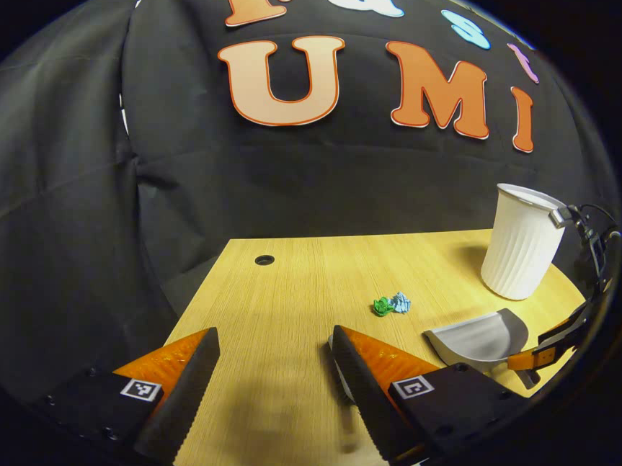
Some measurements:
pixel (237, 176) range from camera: 0.582m
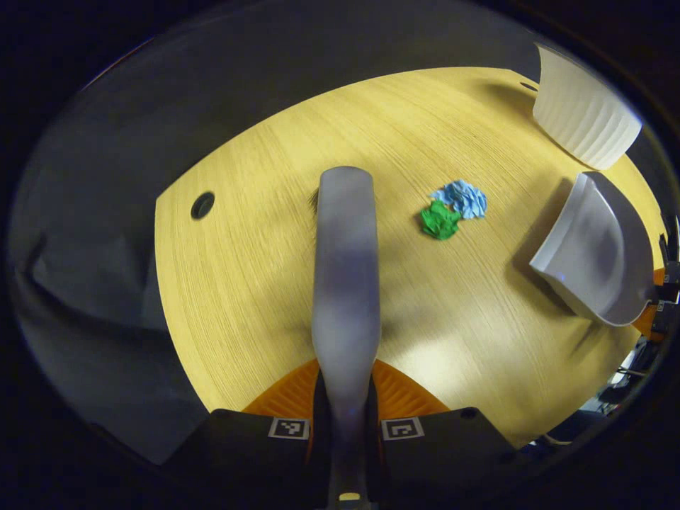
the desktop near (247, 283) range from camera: 0.253m
